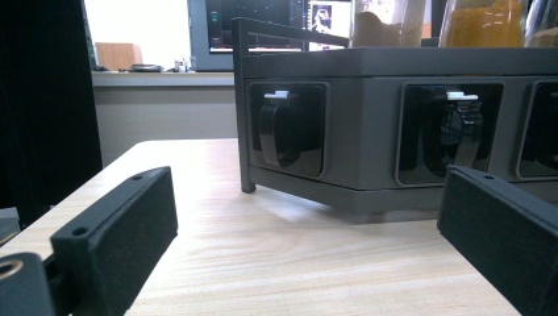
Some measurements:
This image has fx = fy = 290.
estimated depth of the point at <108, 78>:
145.2cm.
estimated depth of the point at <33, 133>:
119.4cm.
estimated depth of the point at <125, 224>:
6.8cm.
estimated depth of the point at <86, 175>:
128.5cm.
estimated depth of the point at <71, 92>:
119.9cm.
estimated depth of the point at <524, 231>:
6.7cm.
